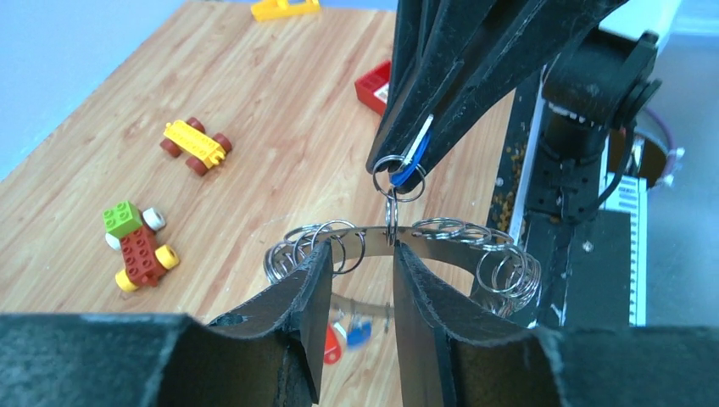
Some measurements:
1. does the point at <75, 165> sit closer to the lens than the point at <645, 373> does
Answer yes or no.
No
2. How far is the point at <615, 121> away from the point at <166, 167>? Use centimeters. Reply in plain English.
Approximately 54.5 cm.
3. distance the point at <321, 104> and the point at <41, 145>
Use centimeters. Reply in plain English.
I get 46.4 cm.
4. Is it the case that the point at <166, 167> lies farther from the camera than the point at <615, 121>? Answer yes or no.
Yes
5. Which is nearest the camera out of the point at <91, 243> and the point at <41, 145>? Reply in plain English.
The point at <91, 243>, it seems.
6. Give the depth of the point at <321, 104> relative to the camera. Use centimeters. Reply in plain English.
I'd say 54.3 cm.
